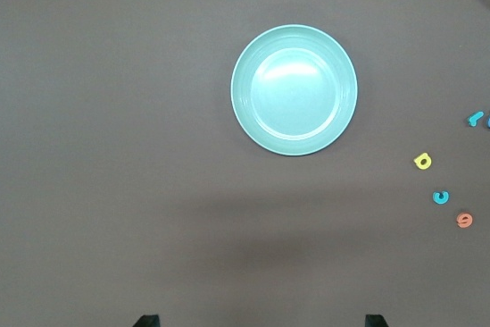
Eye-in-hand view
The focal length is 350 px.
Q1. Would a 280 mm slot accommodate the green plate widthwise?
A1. yes

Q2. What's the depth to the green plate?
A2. 556 mm

